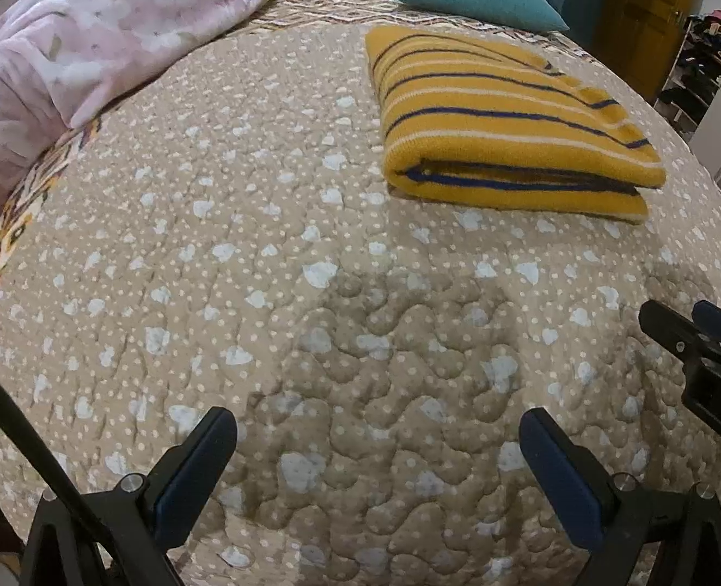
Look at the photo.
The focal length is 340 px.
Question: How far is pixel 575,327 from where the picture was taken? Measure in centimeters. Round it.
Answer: 15 centimeters

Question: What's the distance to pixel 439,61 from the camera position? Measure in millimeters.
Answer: 188 millimeters

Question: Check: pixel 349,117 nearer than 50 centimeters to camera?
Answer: yes

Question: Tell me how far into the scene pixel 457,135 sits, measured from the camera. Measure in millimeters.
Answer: 159 millimeters

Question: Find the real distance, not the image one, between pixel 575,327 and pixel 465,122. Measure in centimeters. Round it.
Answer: 13 centimeters

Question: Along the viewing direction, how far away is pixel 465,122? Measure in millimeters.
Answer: 162 millimeters

